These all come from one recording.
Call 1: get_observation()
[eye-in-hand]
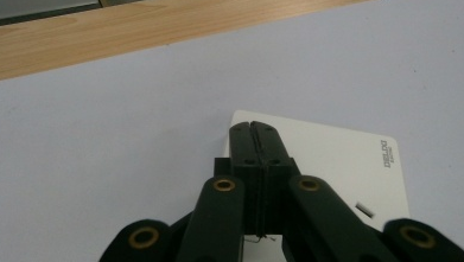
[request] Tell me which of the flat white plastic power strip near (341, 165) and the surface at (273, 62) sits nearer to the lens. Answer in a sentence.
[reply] Looking at the flat white plastic power strip near (341, 165) and the surface at (273, 62), what sits nearer the lens is the flat white plastic power strip near (341, 165).
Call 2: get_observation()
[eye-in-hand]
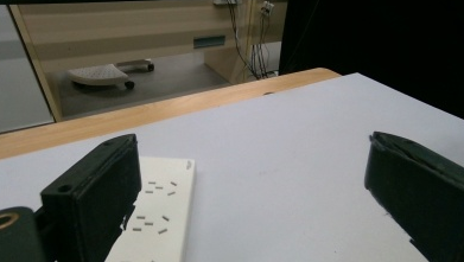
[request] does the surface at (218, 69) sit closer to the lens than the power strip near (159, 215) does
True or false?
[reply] False.
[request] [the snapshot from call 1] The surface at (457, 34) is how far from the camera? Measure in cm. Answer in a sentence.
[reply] The surface at (457, 34) is at a depth of 21.7cm.
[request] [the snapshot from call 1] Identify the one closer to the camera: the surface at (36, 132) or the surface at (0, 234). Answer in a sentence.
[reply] Comparing the surface at (36, 132) with the surface at (0, 234), the nearer to the camera is the surface at (0, 234).
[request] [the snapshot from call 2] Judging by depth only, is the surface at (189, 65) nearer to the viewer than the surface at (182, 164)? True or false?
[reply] False.
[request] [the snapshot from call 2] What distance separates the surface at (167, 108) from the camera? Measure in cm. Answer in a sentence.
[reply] The scene depth at the surface at (167, 108) is 48.7cm.
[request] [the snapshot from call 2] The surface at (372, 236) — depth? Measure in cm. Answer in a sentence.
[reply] The surface at (372, 236) is at a depth of 27.5cm.
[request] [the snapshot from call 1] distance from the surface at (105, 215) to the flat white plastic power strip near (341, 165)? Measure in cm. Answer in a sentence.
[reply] Going straight from the surface at (105, 215) to the flat white plastic power strip near (341, 165) covers 12.0cm.
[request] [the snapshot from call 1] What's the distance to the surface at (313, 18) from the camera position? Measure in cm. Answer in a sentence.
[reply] The range from the camera to the surface at (313, 18) is 22.0cm.
